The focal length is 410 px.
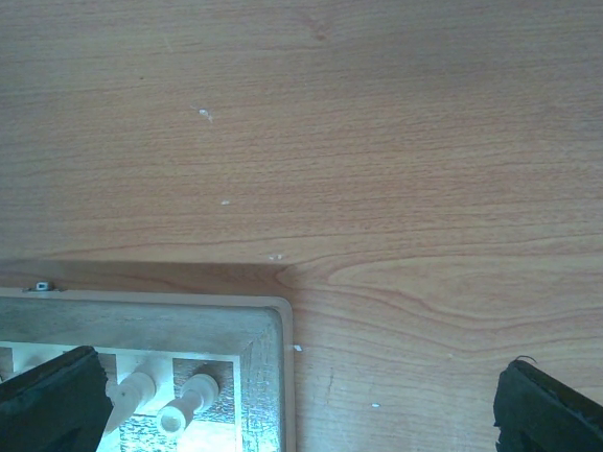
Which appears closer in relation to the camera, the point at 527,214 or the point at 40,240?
the point at 527,214

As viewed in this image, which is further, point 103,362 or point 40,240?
point 40,240

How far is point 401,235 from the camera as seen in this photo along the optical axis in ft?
0.64

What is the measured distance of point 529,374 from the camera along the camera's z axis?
0.08 meters

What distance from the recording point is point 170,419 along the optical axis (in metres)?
0.16

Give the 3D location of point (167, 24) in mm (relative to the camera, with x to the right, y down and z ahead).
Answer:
(-69, -104, 211)

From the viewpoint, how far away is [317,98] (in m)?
0.20

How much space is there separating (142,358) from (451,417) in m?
0.15

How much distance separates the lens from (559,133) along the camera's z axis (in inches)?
7.11

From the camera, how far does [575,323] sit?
0.18 m

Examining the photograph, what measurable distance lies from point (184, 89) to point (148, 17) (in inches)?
1.67

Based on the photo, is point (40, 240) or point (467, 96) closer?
point (467, 96)

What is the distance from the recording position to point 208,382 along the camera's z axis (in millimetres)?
186

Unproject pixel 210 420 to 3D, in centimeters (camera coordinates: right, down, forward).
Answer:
(-4.3, 9.3, 19.2)

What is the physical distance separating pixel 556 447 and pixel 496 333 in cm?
12.9

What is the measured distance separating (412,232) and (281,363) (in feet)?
0.28

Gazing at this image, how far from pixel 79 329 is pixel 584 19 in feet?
0.90

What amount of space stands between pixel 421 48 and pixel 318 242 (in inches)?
4.04

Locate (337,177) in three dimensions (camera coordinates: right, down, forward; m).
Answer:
(0.017, -0.023, 0.199)

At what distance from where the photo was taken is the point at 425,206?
193mm

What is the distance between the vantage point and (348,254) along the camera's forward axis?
0.658 feet
